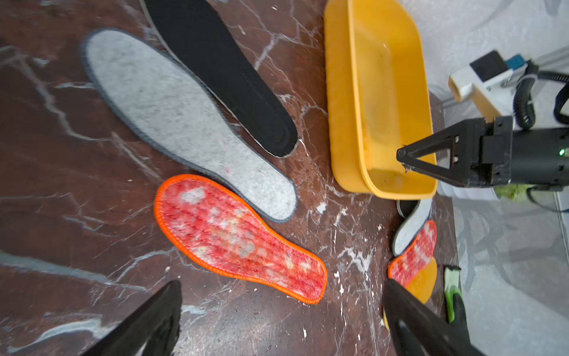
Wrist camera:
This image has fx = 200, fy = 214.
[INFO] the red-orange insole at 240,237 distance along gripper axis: 11 cm
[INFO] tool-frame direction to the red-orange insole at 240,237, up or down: down
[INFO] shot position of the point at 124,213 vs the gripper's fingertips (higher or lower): higher
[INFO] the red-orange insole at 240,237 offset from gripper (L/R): 5 cm left
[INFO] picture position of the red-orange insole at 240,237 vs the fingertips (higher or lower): higher
